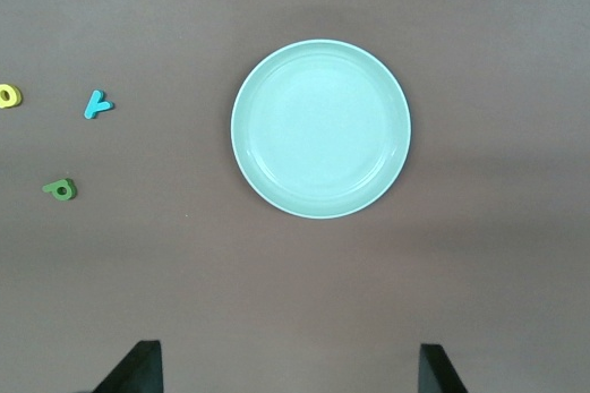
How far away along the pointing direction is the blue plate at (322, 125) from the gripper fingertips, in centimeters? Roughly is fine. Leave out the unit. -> 35
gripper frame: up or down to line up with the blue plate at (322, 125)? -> up
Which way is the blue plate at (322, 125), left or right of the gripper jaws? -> right
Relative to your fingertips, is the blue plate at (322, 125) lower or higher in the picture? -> higher
